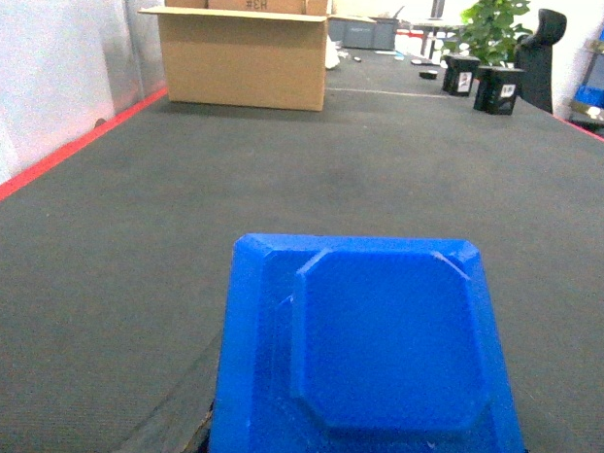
So which is further, the dark grey ribbed counter located at column 282, row 159 or the chunky blue plastic block located at column 378, row 355? Answer: the dark grey ribbed counter
0.025 m: is the spot at column 377, row 364 farther than that from the camera? Answer: yes
Using depth, how far is the chunky blue plastic block located at column 378, row 355 from the dark grey ribbed counter located at column 282, row 159? I need it in m. Answer: 0.767 m
Please report the distance between the lens and the spot at column 553, row 314. I need it in m. Answer: 0.427 m
which is nearer, the spot at column 346, row 303 or the spot at column 132, row 42 Answer: the spot at column 346, row 303
Report the depth value at the spot at column 165, row 237. I need it in m. Answer: 0.535 m
